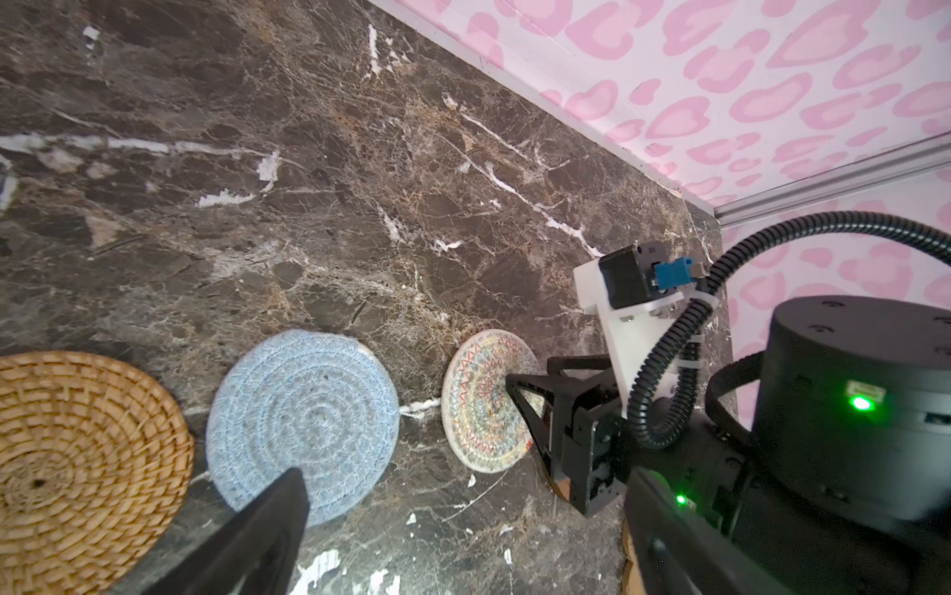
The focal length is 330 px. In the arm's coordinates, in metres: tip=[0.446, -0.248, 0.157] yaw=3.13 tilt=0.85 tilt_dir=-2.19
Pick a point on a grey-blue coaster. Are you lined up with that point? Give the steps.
Grey-blue coaster: at (305, 407)
Spot straight below the gripper: (337, 425)
Gap right in the image ≈ -0.019 m
Gap up in the image ≈ 0.011 m
Image right, in the arm's axes = (cos(yaw), sin(yaw)) = (cos(3.13), sin(3.13)) = (-1.000, 0.012)
Image up, in the arm's axes = (-sin(yaw), cos(yaw)) = (-0.012, -1.000)
Move = gap right × image right + gap up × image up = -0.019 × (-1.000, 0.012) + 0.011 × (-0.012, -1.000) = (0.019, -0.011) m
Target = tip + move = (0.446, -0.248) + (0.019, -0.011) = (0.465, -0.259) m
Distance to move = √(0.019² + (-0.011)²) = 0.022 m
Lined up (within 0.02 m)? 0.022 ≥ 0.02, so no
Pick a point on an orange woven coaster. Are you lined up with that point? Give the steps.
Orange woven coaster: at (97, 447)
Spot straight below the gripper: (337, 425)
Gap right in the image ≈ -0.106 m
Gap up in the image ≈ -0.001 m
Image right, in the arm's axes = (cos(yaw), sin(yaw)) = (cos(3.13), sin(3.13)) = (-1.000, 0.012)
Image up, in the arm's axes = (-sin(yaw), cos(yaw)) = (-0.012, -1.000)
Move = gap right × image right + gap up × image up = -0.106 × (-1.000, 0.012) + (-0.001) × (-0.012, -1.000) = (0.106, 0.000) m
Target = tip + move = (0.446, -0.248) + (0.106, 0.000) = (0.552, -0.248) m
Distance to move = √(0.106² + 0.000²) = 0.106 m
Lined up (within 0.02 m)? 0.106 ≥ 0.02, so no
